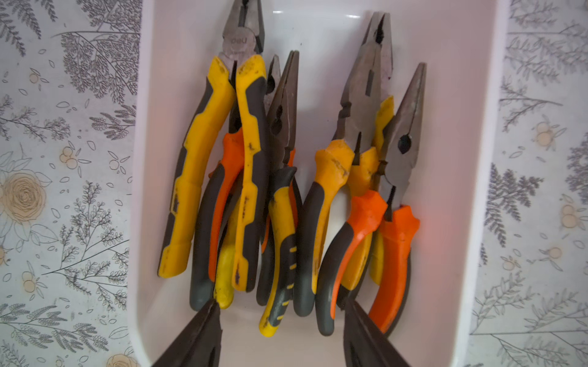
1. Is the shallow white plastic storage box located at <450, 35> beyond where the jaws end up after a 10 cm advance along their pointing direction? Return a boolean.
false
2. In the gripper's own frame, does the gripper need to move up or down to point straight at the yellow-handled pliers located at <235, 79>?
Move up.
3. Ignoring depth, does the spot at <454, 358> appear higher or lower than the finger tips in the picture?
The spot at <454, 358> is lower in the picture.
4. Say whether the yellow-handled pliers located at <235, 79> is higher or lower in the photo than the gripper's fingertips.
The yellow-handled pliers located at <235, 79> is higher in the photo.
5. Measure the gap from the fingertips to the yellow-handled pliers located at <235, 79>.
roughly 11.9 cm
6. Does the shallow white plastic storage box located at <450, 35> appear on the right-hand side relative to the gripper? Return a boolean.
true
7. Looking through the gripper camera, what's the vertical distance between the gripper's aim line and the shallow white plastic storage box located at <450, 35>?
Looks like 10.7 cm up.
